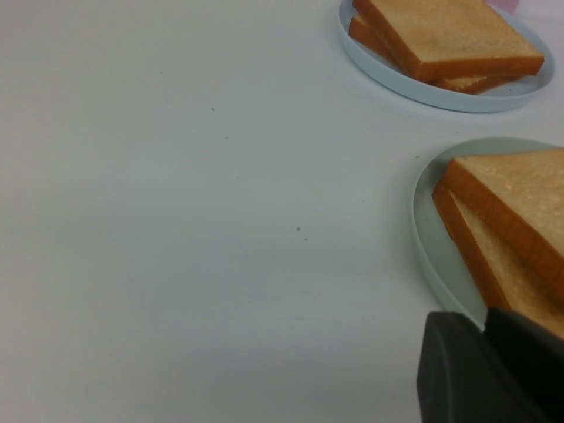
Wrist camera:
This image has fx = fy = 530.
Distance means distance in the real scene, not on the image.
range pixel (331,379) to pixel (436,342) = 13.3 cm
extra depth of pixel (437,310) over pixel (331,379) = 3.7 cm
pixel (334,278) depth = 26.9 cm
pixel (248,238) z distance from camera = 27.8 cm
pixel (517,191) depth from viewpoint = 27.8 cm
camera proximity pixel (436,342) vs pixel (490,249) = pixel (436,342)
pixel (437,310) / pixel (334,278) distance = 5.3 cm
